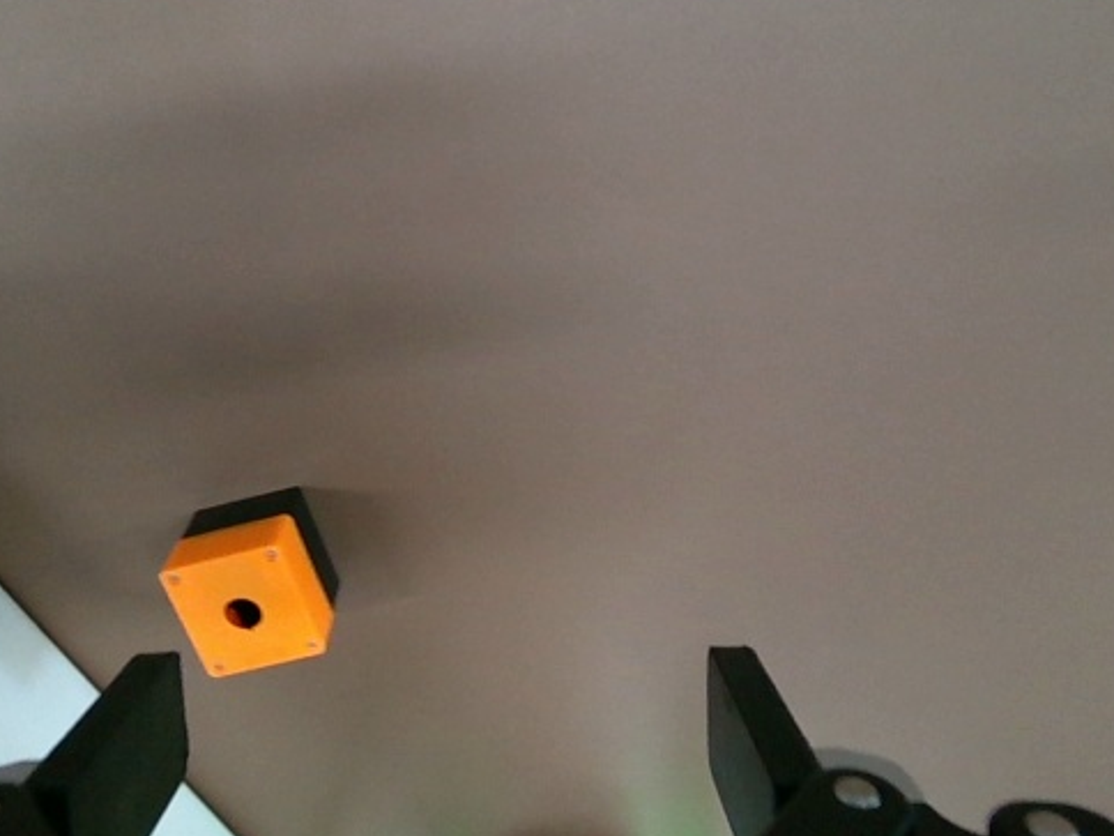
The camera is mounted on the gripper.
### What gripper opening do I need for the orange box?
94 mm

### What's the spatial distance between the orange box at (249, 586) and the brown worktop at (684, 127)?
346 mm

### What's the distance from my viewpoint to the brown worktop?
467 mm

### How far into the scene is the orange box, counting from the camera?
498 mm

